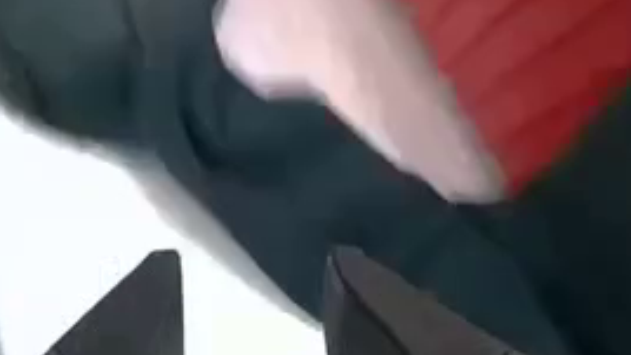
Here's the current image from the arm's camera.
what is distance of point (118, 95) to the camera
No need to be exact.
About 46 centimetres from the camera.
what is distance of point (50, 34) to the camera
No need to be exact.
About 45 centimetres from the camera.
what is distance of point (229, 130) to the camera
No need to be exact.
About 46 centimetres from the camera.
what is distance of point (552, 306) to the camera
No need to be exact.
About 51 centimetres from the camera.
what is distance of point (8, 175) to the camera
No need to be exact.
About 44 centimetres from the camera.
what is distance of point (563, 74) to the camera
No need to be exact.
About 46 centimetres from the camera.
